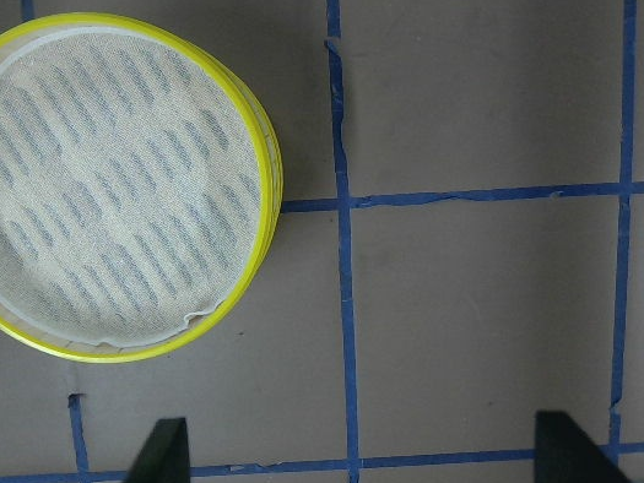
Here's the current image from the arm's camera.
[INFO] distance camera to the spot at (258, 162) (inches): 14.0
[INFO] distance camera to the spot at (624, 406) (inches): 20.2
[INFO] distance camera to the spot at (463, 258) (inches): 19.1
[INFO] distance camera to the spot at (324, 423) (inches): 20.2
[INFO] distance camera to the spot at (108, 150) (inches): 14.9
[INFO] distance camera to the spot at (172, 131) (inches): 14.8
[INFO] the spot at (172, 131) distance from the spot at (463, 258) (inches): 10.2
